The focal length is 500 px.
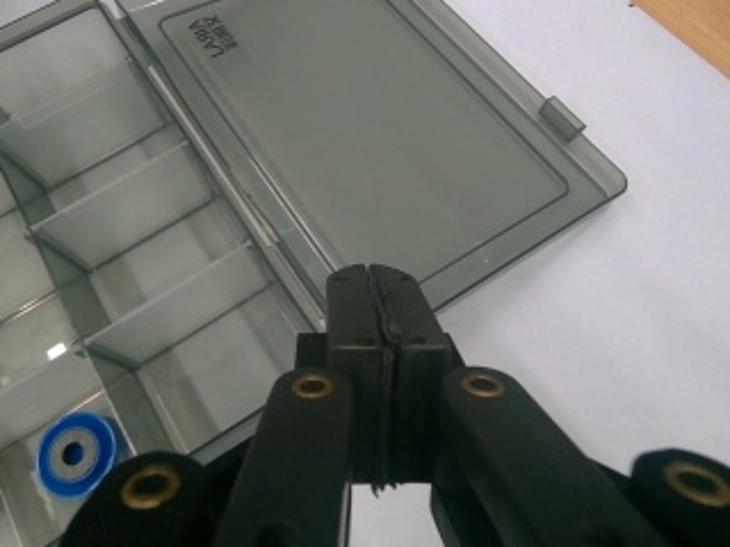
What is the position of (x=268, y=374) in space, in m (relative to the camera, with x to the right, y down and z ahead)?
(-0.037, 0.039, 0.188)

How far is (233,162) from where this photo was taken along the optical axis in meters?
0.218

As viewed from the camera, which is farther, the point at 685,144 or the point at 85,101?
the point at 685,144

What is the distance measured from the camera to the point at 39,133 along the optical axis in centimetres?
18.6

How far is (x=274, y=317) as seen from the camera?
0.643 ft

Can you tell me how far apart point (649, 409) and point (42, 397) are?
0.214 m

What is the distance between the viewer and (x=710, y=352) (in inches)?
7.72

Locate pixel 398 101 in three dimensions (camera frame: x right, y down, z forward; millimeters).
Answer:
(15, -81, 234)

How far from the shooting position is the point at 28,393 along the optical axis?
15.2 centimetres

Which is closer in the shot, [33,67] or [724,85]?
[33,67]

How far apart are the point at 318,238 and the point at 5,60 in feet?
0.508

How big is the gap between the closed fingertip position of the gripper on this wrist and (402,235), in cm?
10.1

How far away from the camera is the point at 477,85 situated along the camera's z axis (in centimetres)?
23.7

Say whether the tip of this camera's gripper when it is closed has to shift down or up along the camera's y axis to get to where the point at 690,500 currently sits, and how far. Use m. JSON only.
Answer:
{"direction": "down", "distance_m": 0.017}

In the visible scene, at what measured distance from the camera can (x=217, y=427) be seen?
0.592 feet

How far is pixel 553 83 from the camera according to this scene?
0.782 ft

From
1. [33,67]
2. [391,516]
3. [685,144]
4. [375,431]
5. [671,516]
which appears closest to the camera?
[671,516]

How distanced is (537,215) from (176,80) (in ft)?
0.589

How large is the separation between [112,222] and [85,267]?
0.027m

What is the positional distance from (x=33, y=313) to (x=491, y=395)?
19.7 centimetres

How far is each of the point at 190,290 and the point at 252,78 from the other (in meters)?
0.125

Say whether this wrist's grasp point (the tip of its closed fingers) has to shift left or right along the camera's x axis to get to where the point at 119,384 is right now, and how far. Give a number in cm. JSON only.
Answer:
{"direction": "left", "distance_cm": 8.6}

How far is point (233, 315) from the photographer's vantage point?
0.196 m

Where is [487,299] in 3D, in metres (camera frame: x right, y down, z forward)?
(0.048, 0.010, 0.201)

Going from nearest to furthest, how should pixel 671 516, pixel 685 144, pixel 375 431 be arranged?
pixel 671 516
pixel 375 431
pixel 685 144

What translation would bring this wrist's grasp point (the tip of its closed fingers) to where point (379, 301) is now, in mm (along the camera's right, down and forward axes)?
(3, -1, -18)

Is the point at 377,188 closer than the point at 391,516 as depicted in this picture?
No
